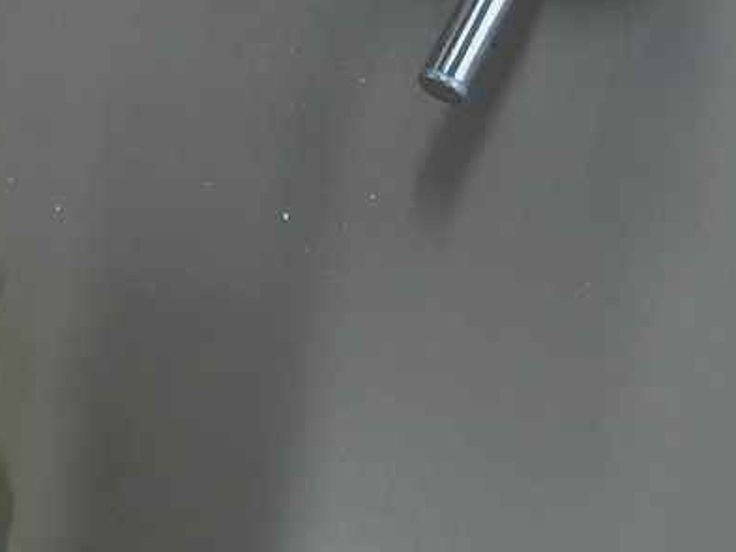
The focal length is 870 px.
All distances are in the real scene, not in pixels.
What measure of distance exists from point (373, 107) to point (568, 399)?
0.483ft

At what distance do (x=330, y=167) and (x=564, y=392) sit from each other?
13.6 centimetres

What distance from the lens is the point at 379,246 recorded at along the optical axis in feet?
1.199

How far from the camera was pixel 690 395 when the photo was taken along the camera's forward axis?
0.360m

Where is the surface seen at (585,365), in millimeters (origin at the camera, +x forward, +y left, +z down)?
(362, -90, 37)

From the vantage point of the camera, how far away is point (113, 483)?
14.51 inches

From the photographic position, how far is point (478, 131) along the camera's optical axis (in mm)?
364

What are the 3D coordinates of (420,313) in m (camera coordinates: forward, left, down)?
(0.365, -0.022, 0.016)

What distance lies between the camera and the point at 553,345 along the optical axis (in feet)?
1.188

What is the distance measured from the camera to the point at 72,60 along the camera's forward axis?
1.219 ft

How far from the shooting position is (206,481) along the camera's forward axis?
14.45 inches

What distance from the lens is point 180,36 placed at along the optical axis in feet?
1.214

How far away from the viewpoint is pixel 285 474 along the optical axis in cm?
36.6

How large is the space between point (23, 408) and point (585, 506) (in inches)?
9.40

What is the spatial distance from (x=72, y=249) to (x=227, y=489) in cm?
12.1

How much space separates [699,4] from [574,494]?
0.212 meters

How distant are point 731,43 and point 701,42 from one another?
12mm

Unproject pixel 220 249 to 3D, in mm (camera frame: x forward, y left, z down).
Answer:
(368, 63, -11)
